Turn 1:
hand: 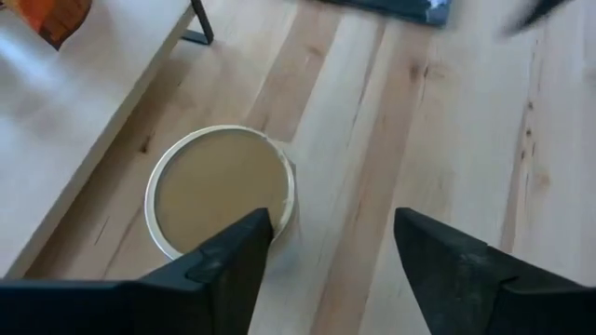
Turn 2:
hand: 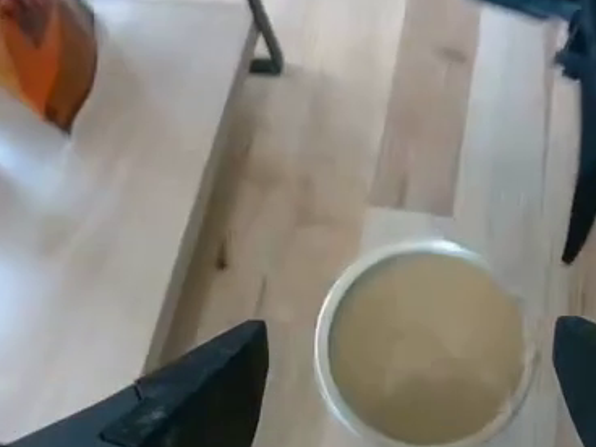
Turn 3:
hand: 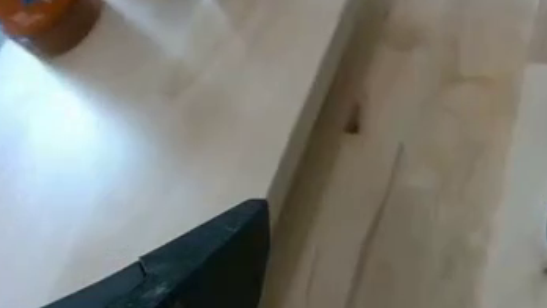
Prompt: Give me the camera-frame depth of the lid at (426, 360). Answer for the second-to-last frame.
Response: 13.8 centimetres

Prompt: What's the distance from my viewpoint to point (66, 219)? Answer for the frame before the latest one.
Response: 25.6 centimetres

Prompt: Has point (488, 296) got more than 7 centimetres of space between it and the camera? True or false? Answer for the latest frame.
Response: true

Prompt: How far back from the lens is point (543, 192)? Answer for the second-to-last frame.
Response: 25.7 centimetres

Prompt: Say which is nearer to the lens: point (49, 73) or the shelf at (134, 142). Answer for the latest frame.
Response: the shelf at (134, 142)

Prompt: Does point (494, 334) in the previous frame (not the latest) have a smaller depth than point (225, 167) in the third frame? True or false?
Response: true

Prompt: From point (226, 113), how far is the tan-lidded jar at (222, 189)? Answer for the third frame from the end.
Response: 14.3 centimetres

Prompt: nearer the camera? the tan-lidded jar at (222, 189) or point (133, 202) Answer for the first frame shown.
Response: the tan-lidded jar at (222, 189)

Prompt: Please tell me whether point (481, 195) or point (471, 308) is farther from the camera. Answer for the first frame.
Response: point (481, 195)

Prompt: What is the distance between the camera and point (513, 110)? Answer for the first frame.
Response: 24.8 centimetres

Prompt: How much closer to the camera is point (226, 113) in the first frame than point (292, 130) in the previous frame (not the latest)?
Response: 5.0 centimetres

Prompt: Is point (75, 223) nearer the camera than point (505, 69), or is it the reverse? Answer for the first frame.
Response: point (75, 223)

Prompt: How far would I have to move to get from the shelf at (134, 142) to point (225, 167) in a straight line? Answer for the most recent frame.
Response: 4.8 centimetres

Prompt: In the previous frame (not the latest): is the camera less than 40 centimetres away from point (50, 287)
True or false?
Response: true

